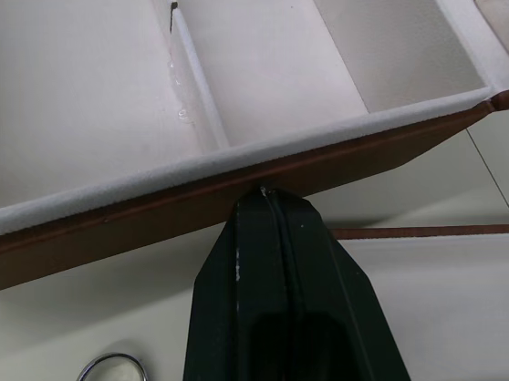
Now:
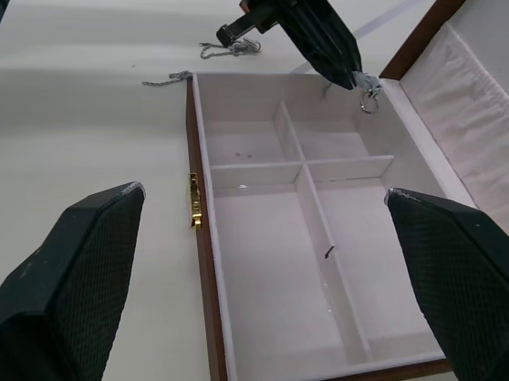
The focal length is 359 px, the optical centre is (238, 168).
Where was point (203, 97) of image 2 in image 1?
out of view
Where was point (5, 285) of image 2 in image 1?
on the gripper
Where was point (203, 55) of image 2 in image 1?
out of view
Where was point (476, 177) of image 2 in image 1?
out of view
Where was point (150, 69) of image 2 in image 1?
out of view
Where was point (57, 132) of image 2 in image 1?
out of view
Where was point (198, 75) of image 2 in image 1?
out of view
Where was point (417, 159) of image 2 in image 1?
out of view
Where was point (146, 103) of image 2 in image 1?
out of view
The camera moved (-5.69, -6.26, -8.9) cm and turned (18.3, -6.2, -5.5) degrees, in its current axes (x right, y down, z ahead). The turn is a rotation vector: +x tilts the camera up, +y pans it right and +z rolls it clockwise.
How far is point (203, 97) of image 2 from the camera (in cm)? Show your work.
Same point in image 1: out of view, so can't triangulate
Estimated depth ~ 29.3 cm
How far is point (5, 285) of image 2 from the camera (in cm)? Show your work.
Same point in image 1: it moves with the camera, so can't triangulate
Estimated depth ~ 5.8 cm
